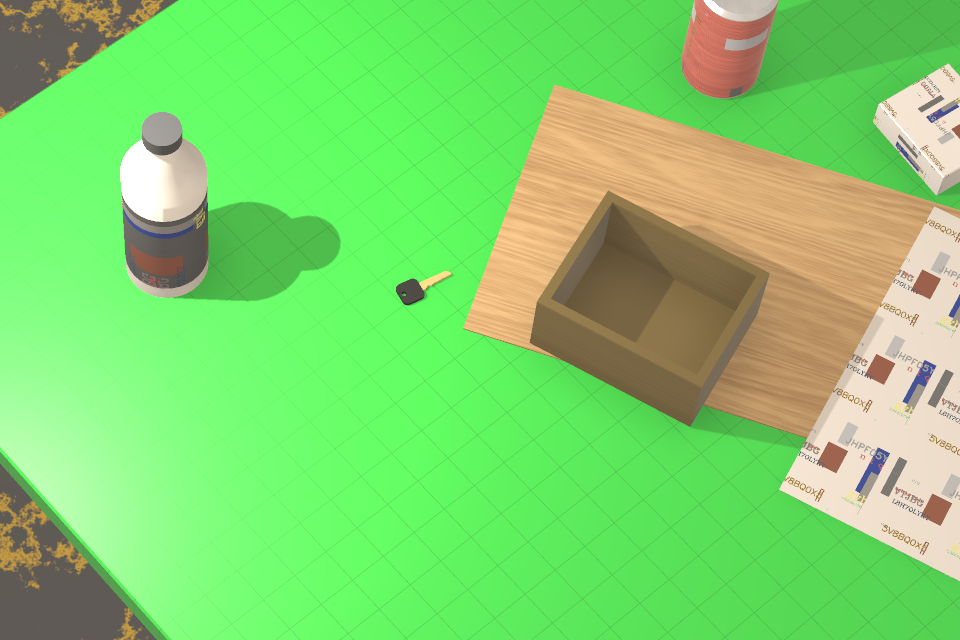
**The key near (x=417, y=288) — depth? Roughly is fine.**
2.4 meters

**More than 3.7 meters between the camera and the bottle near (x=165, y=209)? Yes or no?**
no

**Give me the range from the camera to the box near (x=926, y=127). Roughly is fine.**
2.5 meters

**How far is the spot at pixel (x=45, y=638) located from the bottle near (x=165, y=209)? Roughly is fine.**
1.0 meters

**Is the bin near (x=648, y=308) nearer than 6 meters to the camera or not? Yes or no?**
yes

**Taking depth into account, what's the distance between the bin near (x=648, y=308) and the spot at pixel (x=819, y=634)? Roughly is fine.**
0.3 meters

